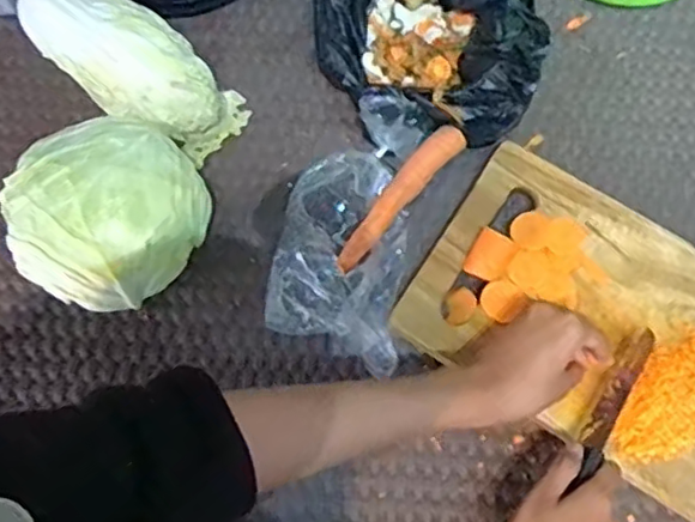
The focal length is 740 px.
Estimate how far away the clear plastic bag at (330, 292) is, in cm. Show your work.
Edges: (373, 154), (368, 372)
Actual size: about 17.9 cm
Size in the image = sqrt((373 - 368)^2 + (372 - 154)^2) = 218 px
Distance = focal length * actual size / size in the image = 740 * 17.9 / 218 = 60.8 cm
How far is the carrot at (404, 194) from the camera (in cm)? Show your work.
Edges: (459, 129), (337, 260)
Actual size: about 15.5 cm
Size in the image = sqrt((459 - 337)^2 + (260 - 129)^2) = 179 px
Distance = focal length * actual size / size in the image = 740 * 15.5 / 179 = 64.1 cm
